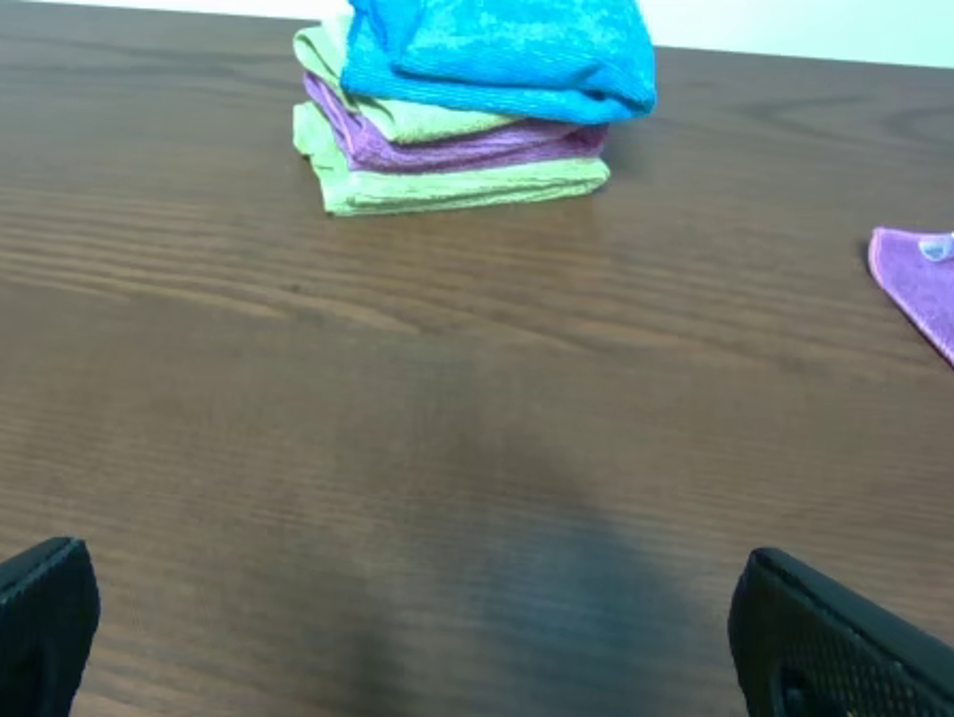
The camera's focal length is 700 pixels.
Q: Work out how far the gripper fingertips are from the yellow-green cloth seen at (411, 125). I need it in cm.
A: I estimate 27.2 cm.
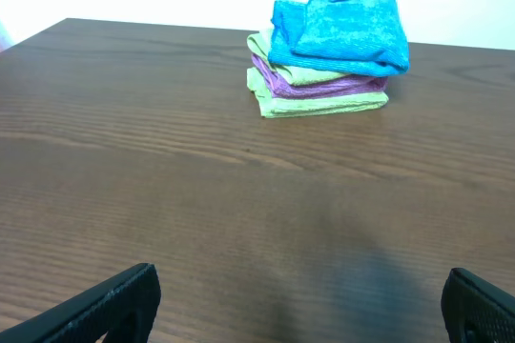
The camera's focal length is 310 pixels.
Q: Work out how far the gripper fingertips are from the yellow-green cloth seen at (301, 76). I need it in cm.
A: I estimate 27.3 cm.
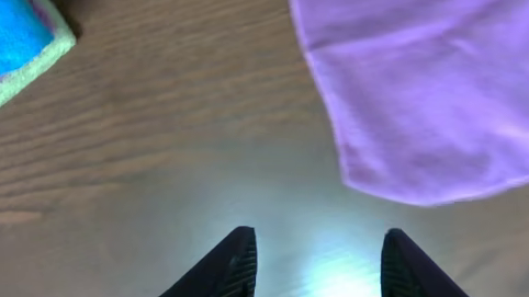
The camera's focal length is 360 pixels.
Q: Work out how far the gripper fingertips are from the bright blue cloth seen at (8, 35). I need it in cm.
A: I estimate 23.6 cm.
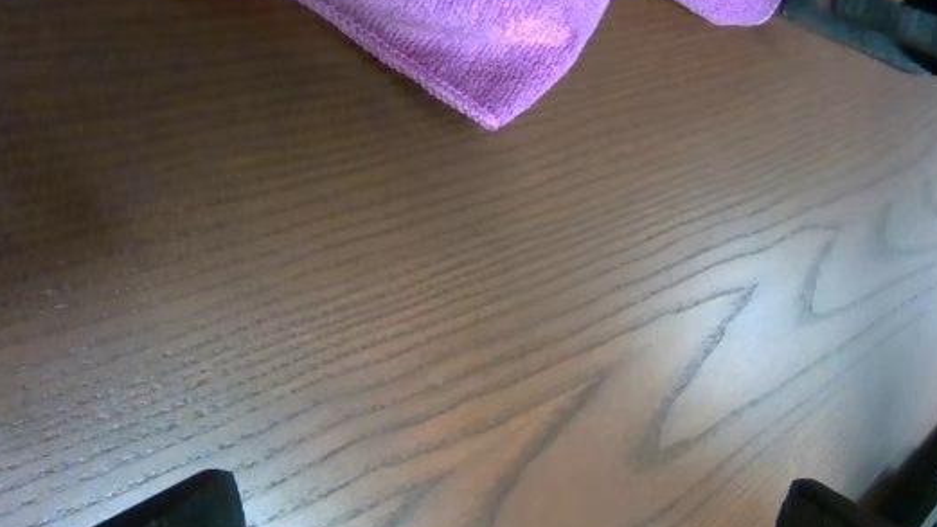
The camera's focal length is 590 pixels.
Q: Work out how far the gripper fingertips are from the purple cloth seen at (482, 35). I need it in cm.
A: I estimate 13.4 cm.
